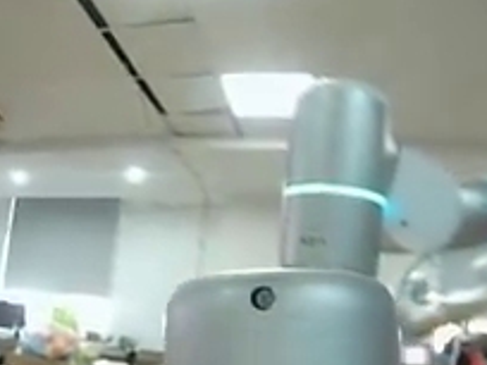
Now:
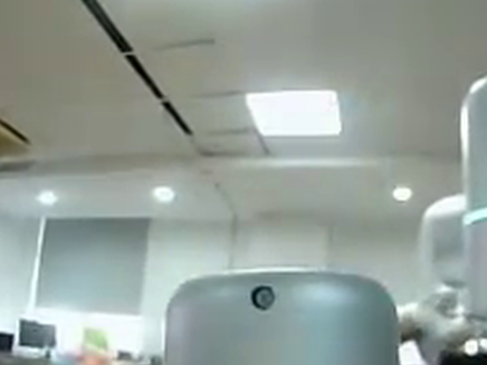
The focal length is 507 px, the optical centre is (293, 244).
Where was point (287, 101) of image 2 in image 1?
[262, 83]
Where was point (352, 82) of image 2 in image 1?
[329, 66]
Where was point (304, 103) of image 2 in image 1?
[279, 86]
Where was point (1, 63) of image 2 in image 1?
out of view
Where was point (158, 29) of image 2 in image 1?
[136, 7]
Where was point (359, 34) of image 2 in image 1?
[338, 18]
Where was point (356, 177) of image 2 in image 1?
hidden
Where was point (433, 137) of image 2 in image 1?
[407, 123]
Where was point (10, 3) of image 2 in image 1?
out of view
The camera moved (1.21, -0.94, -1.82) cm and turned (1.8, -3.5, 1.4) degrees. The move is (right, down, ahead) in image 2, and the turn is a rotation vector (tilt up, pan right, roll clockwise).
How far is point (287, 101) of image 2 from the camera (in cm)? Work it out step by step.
Match in image 1: (262, 83)
Lens distortion: too large to triangulate
Depth by eye ~ 328.9 cm
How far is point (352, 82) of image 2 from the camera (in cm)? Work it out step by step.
Match in image 1: (329, 66)
Lens distortion: too large to triangulate
Depth by eye ~ 307.8 cm
